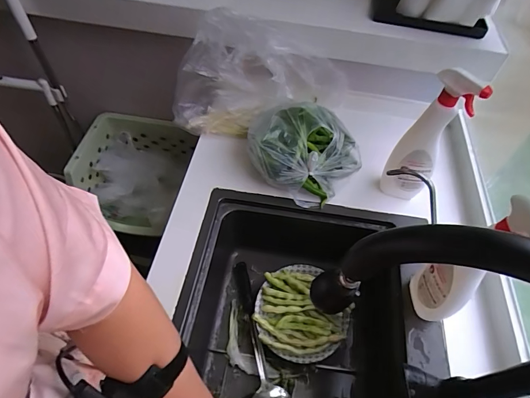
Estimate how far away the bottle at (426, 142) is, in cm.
64.4
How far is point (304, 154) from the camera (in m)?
0.645
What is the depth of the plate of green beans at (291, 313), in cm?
74.5
